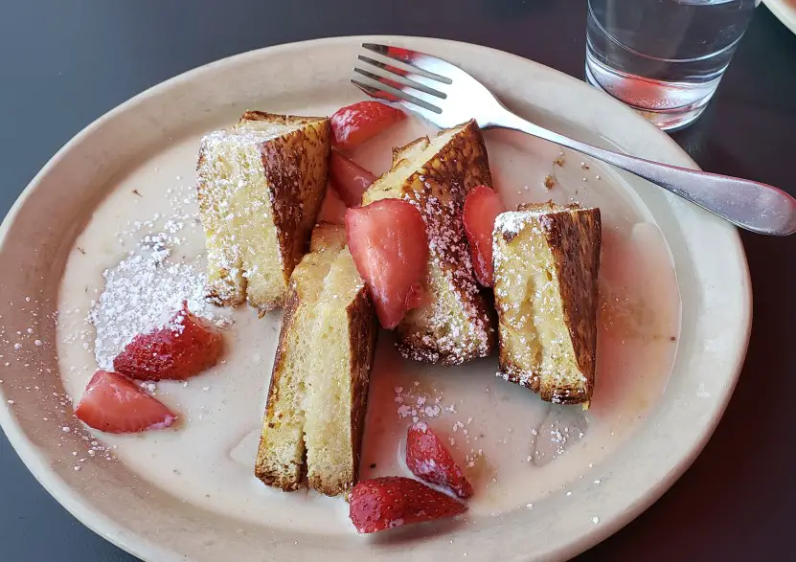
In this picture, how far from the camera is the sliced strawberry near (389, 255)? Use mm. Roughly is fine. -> 391 mm.
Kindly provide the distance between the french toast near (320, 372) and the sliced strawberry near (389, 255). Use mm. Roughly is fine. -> 49 mm.
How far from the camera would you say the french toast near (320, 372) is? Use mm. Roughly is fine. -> 378 mm.
